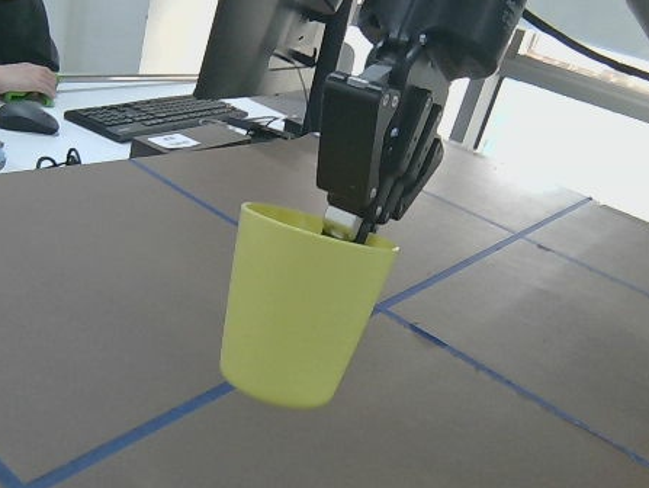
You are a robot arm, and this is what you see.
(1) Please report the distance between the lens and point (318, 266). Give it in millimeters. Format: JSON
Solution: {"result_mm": 313}
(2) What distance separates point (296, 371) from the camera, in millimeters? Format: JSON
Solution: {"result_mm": 342}
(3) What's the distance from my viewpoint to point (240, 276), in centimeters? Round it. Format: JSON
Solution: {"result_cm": 34}
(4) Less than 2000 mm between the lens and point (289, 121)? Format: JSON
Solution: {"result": true}
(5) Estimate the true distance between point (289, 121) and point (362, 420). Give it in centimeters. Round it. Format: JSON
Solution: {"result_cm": 66}
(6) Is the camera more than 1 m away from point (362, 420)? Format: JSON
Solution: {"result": false}
